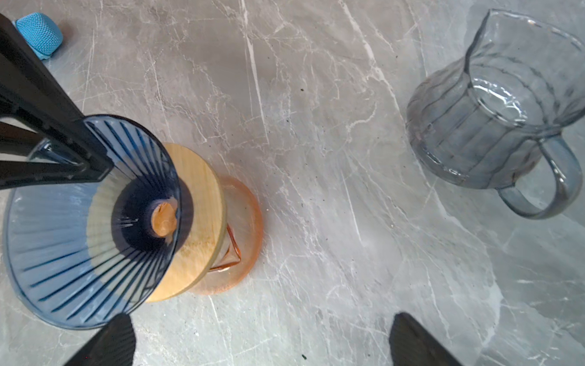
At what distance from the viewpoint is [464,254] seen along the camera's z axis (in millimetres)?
269

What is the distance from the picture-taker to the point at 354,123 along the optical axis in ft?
0.99

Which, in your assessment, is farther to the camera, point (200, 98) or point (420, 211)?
point (200, 98)

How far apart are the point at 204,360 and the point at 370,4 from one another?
0.38m

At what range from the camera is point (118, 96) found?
13.19 inches

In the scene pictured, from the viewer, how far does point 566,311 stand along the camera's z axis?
0.26 meters

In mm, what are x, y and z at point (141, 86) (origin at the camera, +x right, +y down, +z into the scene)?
(-185, -110, 335)

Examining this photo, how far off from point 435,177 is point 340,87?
124mm

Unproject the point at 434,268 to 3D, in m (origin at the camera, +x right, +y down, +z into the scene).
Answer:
(0.119, 0.067, 0.268)

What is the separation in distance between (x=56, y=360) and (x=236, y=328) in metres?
0.18

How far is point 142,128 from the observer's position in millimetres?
148

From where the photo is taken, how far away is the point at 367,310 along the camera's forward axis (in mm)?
264

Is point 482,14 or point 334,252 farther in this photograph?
point 482,14

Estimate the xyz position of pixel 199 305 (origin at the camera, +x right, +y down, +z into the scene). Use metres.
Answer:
(-0.088, 0.105, 0.275)

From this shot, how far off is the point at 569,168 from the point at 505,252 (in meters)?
0.09

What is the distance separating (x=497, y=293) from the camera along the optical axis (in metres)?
0.26

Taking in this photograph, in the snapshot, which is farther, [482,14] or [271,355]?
[482,14]

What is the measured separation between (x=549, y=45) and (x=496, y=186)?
10.1cm

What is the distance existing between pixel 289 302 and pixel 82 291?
0.17 meters

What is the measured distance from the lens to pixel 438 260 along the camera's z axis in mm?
269

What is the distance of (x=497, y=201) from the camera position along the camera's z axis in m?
0.28
